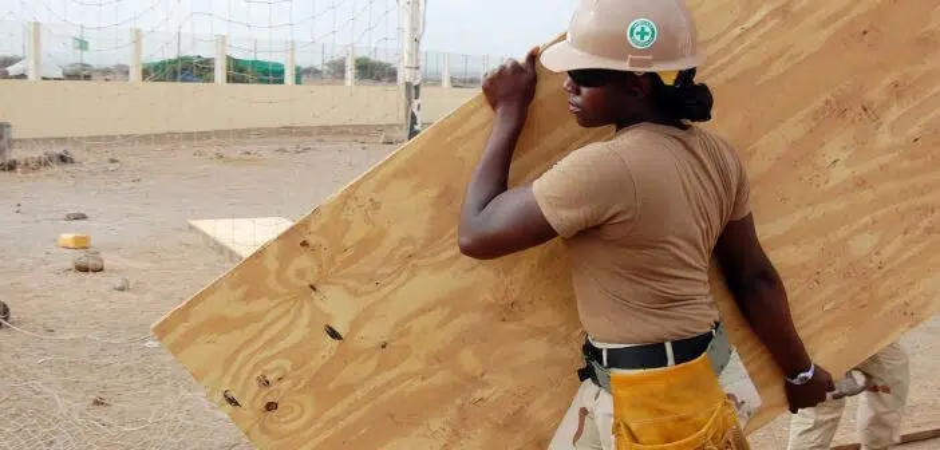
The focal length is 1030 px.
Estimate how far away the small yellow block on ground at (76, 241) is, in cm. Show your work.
Edges: (57, 241), (90, 241)
Actual size ≈ 31.8 cm
Size in the image = 90 - 57 = 33 px
Depth = focal length * actual size / size in the image = 1030 * 31.8 / 33 = 992.5 cm
